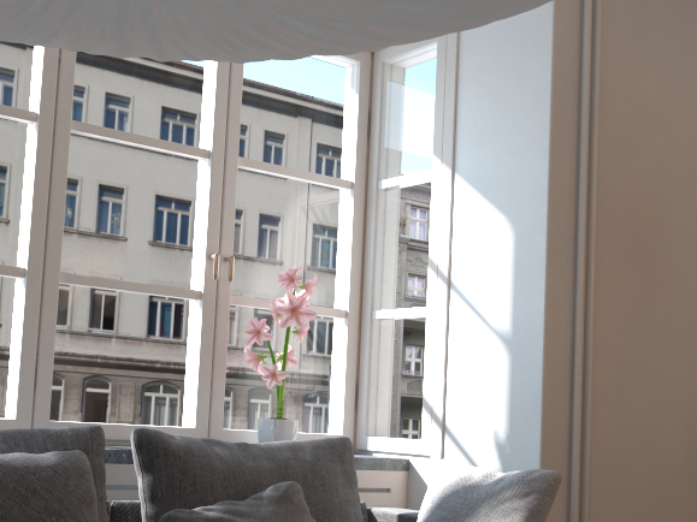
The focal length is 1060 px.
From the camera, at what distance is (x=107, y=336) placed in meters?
51.9

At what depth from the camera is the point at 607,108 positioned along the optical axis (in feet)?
12.9

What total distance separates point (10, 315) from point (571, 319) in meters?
50.7

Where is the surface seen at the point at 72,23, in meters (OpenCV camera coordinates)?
(-0.37, -0.32, 1.42)

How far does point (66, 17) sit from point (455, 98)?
282 cm

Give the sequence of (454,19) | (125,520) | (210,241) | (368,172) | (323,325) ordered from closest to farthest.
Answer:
(454,19) → (125,520) → (210,241) → (368,172) → (323,325)

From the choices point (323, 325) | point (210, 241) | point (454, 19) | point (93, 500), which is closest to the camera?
point (454, 19)

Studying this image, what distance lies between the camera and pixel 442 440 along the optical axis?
154 inches

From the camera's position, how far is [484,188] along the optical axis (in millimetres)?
3921

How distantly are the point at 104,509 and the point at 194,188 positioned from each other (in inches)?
2024

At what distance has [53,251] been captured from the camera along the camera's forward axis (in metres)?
3.52

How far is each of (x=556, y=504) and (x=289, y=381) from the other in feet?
162

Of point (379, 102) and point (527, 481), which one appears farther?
point (379, 102)

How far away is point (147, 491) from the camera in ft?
9.77

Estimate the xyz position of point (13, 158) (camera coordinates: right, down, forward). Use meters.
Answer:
(-16.71, -5.16, 52.21)

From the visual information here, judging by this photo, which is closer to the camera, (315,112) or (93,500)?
(93,500)

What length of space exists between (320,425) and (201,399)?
4918 centimetres

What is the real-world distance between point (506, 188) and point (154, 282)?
4991cm

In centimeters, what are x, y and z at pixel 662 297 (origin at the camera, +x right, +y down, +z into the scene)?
(115, 14, 404)

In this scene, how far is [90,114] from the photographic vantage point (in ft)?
174

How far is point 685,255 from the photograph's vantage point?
4.15 m

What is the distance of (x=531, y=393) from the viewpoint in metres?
3.62

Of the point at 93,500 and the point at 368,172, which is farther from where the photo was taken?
the point at 368,172
